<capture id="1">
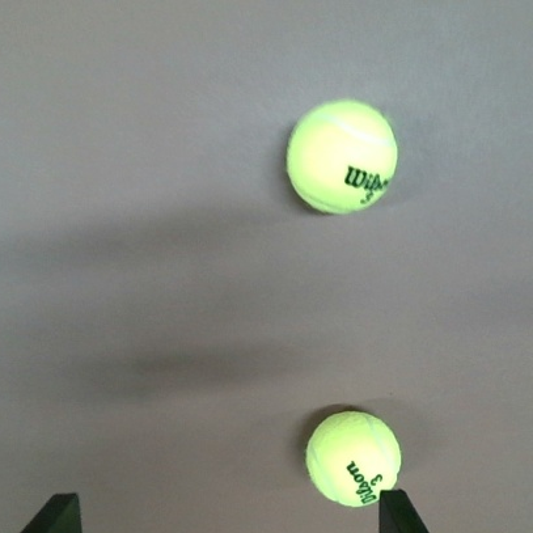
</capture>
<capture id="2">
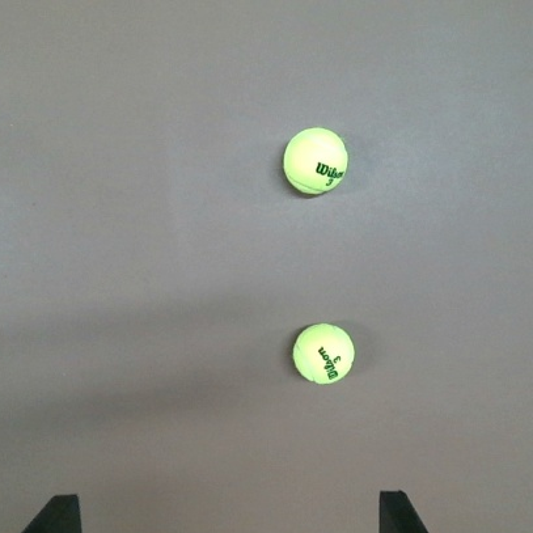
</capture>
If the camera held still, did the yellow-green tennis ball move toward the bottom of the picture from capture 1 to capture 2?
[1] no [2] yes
[1]
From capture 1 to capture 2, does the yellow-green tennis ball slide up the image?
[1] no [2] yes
[2]
